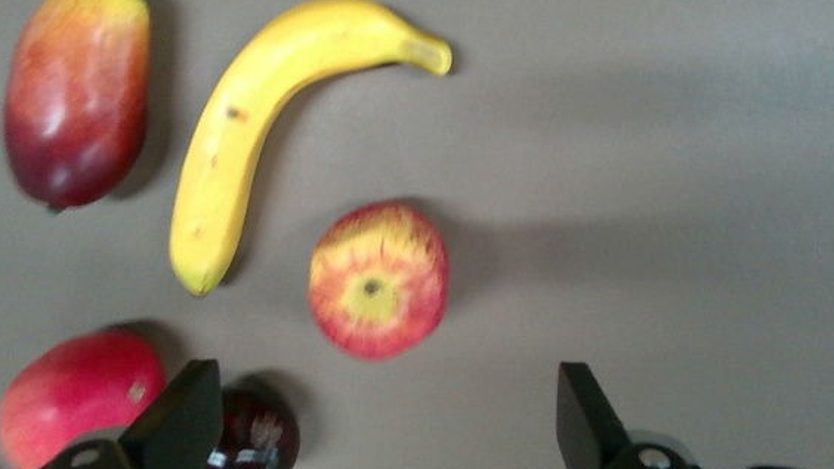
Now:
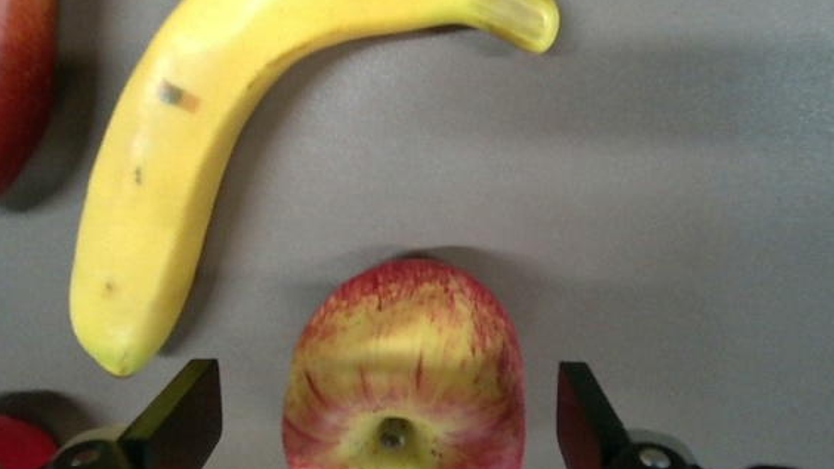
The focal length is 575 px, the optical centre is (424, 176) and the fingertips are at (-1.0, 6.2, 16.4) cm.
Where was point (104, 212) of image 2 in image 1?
[192, 186]
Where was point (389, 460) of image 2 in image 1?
[370, 302]
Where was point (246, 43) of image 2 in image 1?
[273, 80]
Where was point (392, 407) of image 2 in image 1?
[368, 270]
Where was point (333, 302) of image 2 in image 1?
[333, 227]
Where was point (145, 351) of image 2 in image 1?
[216, 275]
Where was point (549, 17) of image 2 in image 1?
[444, 54]
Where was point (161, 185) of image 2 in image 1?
[227, 166]
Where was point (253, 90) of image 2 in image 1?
[276, 109]
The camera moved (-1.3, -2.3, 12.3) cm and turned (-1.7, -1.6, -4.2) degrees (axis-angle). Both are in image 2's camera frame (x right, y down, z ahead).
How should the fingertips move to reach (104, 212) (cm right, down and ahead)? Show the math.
In image 1: (192, 186)
Lens distortion: small
Without the rotation = (192, 186) rotated by (1.7, 1.6, 4.2) degrees = (211, 153)
Shift in x = 211 - 104 = 107 px
Pixels from centre = 211 - 424 = -213 px
Depth = (focal length · move right - pixels from centre · move ahead) / shift = (575 · (-1.3) - (-213) · 12.3) / 107 = (-747.5 - (-2619.9)) / 107 = 1872.4 / 107 = 17.5 cm
Right of the camera ≈ -9.9 cm
Down from the camera ≈ 1.1 cm
From the fingertips = (right, down, depth) - fingertips = (-9.9, 1.1, 17.5) - (-1.0, 6.2, 16.4) = (-8.9, -5.1, 1.1) cm
Between the fingers? no
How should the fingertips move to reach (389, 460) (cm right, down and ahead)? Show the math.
In image 1: (370, 302)
Lens distortion: small
Without the rotation = (370, 302) rotated by (1.7, 1.6, 4.2) degrees = (378, 280)
Shift in y = 280 - 460 = -180 px
Pixels from centre = 280 - 176 = 104 px
Depth = (focal length · move down - pixels from centre · move ahead) / shift = (575 · (-2.3) - 104 · 12.3) / (-180) = (-1322.5 - 1279.2) / (-180) = -2601.7 / (-180) = 14.5 cm
Right of the camera = (x - centre x) · depth / focal length = (389 - 424) · 14.5 / 575 = -0.9 cm
Down from the camera = (y - centre y) · depth / focal length = (460 - 176) · 14.5 / 575 = 7.2 cm
From the fingertips = (right, down, depth) - fingertips = (-0.9, 7.2, 14.5) - (-1.0, 6.2, 16.4) = (0.1, 1.0, -1.9) cm
Between the fingers? yes
